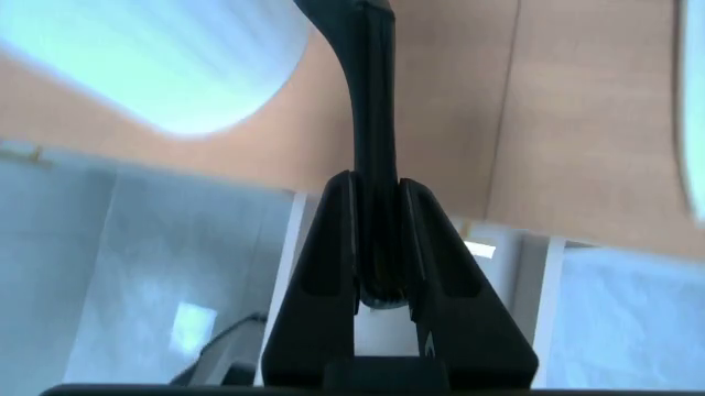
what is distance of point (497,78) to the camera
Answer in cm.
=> The estimated depth of point (497,78) from the camera is 21.5cm.
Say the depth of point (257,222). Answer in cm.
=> Seen from the camera, point (257,222) lies at a depth of 102.1cm.
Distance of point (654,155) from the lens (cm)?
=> The camera's distance to point (654,155) comes out to 19.2cm.
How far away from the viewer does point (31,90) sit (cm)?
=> Seen from the camera, point (31,90) lies at a depth of 29.0cm.
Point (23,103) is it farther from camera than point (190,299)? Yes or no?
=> no
